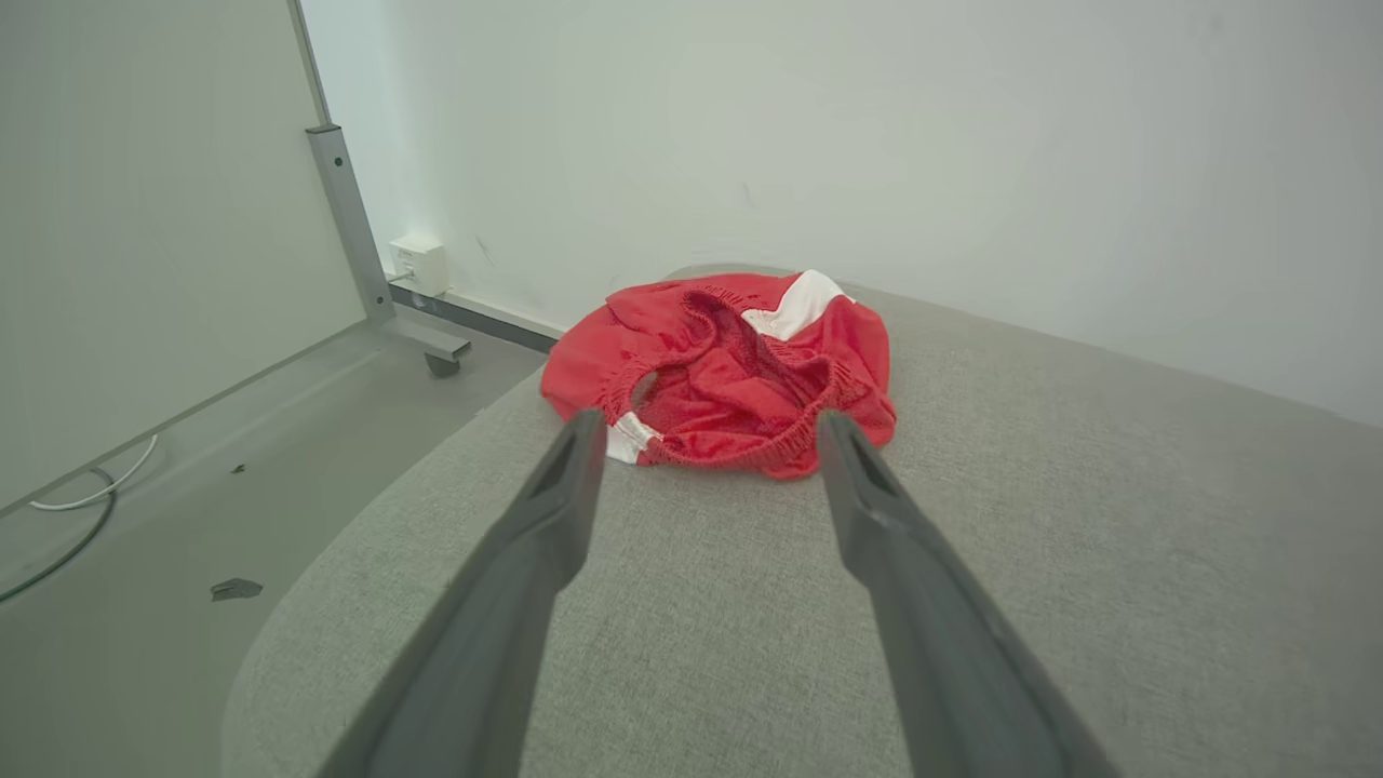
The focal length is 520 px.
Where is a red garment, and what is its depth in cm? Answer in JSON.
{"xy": [747, 349], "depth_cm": 31.5}
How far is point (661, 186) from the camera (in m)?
0.693
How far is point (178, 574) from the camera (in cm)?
59.5
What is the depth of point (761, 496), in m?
0.254
